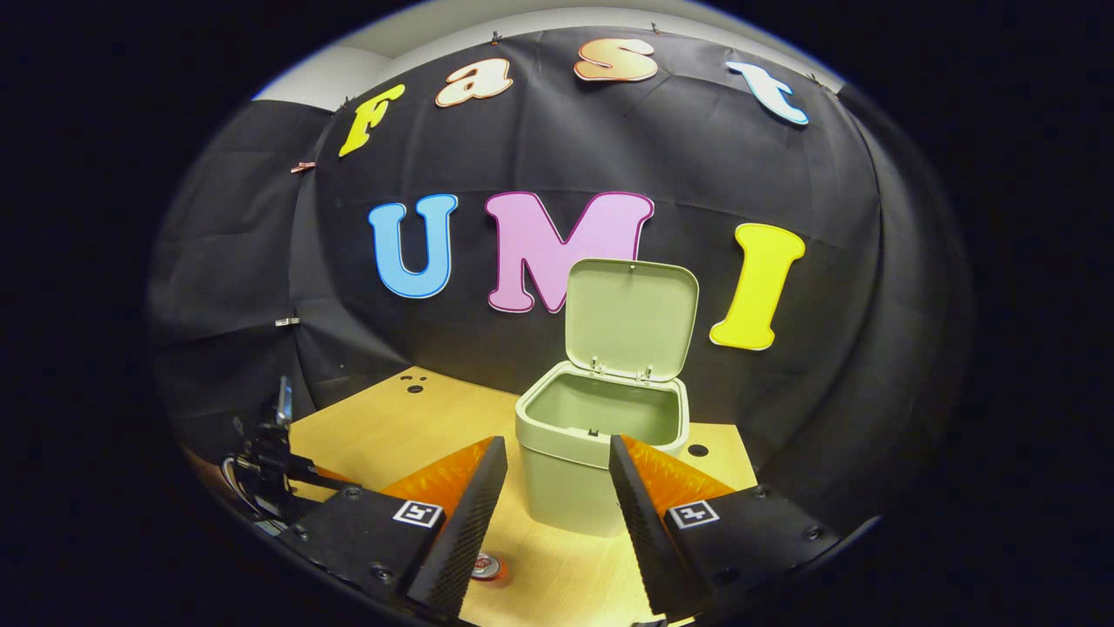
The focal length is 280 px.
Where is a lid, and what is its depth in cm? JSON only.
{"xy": [632, 297], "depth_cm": 39.5}
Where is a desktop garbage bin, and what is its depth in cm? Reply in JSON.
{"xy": [609, 393], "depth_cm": 45.0}
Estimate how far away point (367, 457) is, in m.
0.43
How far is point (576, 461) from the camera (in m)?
0.26
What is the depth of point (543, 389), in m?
0.38
